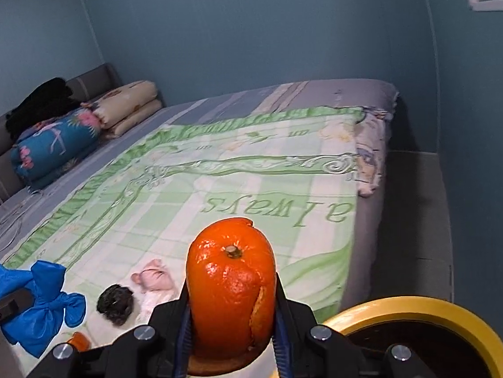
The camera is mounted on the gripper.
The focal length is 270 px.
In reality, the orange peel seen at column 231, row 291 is 0.03 meters wide.
